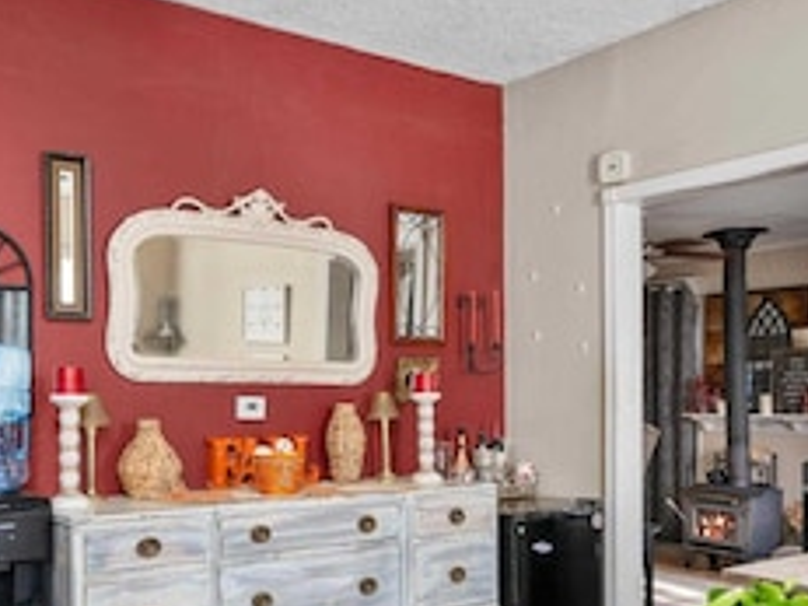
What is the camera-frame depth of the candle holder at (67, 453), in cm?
286.1
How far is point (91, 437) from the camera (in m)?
3.057
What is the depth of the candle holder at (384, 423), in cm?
367.5
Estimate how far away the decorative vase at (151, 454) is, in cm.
306.8
